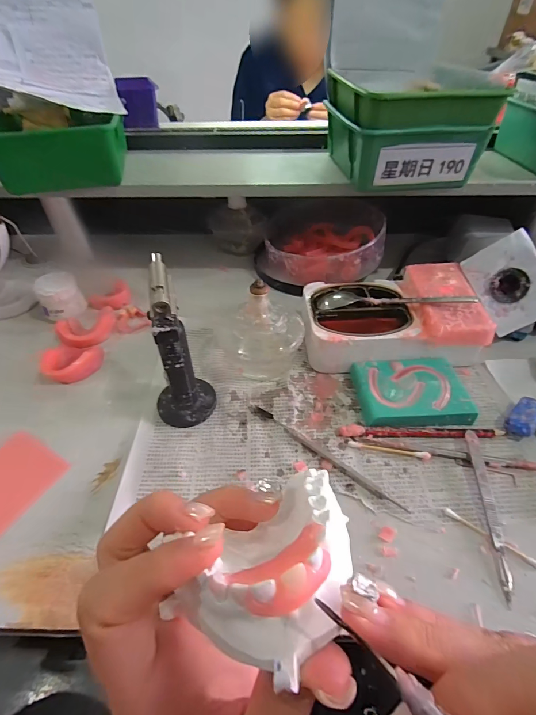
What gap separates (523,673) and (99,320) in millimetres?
488

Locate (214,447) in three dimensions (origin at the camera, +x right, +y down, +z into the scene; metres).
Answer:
(-0.052, 0.086, 0.331)

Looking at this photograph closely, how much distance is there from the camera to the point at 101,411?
36.0cm

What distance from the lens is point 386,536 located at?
0.273 metres

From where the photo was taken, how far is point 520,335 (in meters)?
0.427

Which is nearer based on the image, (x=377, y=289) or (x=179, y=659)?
(x=179, y=659)

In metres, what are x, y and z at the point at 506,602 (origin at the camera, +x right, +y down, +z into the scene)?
(0.169, 0.173, 0.244)

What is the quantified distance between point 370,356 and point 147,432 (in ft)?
0.808

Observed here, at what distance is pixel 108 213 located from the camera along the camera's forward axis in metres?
0.558

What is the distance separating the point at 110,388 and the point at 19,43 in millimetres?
470

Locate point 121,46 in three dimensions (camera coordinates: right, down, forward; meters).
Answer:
(-0.430, -0.914, 1.013)

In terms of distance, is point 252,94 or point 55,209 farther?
point 252,94

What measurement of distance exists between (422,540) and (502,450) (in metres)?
0.129

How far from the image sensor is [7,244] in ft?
1.450

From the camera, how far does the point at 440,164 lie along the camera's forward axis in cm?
39.8

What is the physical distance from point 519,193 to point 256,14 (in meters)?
1.148

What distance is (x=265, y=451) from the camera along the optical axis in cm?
32.7

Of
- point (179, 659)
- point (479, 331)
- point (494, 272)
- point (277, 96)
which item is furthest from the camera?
point (277, 96)

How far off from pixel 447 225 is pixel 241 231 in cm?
35.2

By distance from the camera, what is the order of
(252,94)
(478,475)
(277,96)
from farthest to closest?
(252,94)
(277,96)
(478,475)

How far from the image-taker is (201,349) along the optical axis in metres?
0.419

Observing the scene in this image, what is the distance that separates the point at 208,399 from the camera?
360 millimetres

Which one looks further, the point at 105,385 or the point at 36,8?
the point at 36,8
